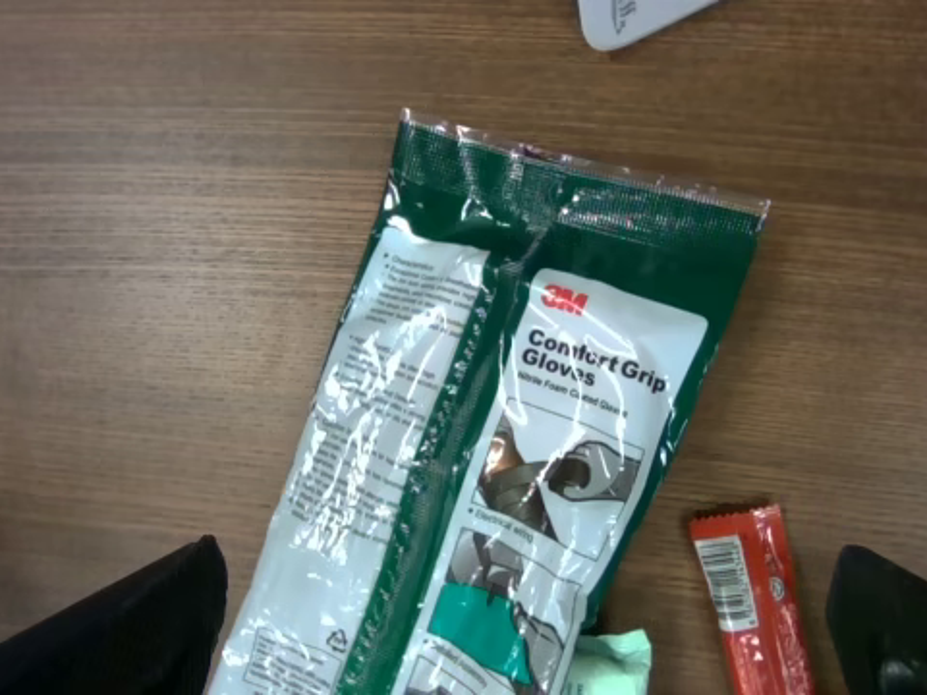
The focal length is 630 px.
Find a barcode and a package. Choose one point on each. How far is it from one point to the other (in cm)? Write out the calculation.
Barcode: at (719, 551), depth ≈ 22.3 cm
Package: at (539, 307), depth ≈ 21.5 cm
Gap in the image plane ≈ 10.8 cm
Depth gap = 22.3 - 21.5 = 0.8 cm
Total distance = √(gap in the image plane² + depth gap²) = √(10.8² + 0.8²) = 10.8 cm
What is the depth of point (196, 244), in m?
0.26
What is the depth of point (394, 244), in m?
0.24
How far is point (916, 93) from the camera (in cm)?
23.0
